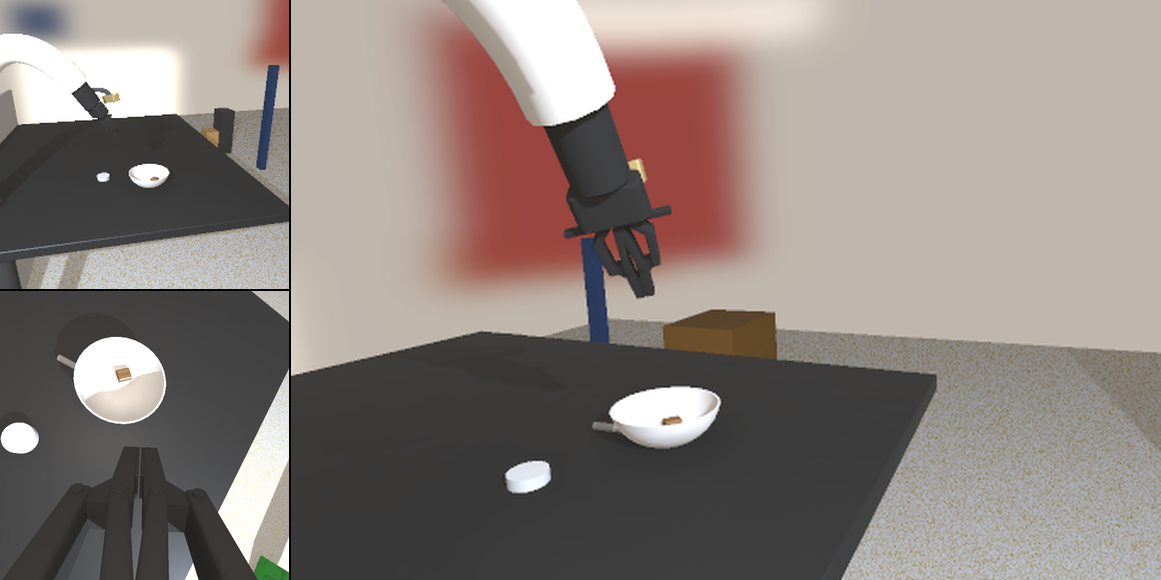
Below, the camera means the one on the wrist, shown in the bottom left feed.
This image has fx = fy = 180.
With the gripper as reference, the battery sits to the left.
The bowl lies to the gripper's left.
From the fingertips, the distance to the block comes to 24.9 cm.
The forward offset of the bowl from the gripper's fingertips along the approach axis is 24.1 cm.
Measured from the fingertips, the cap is 25.4 cm away.
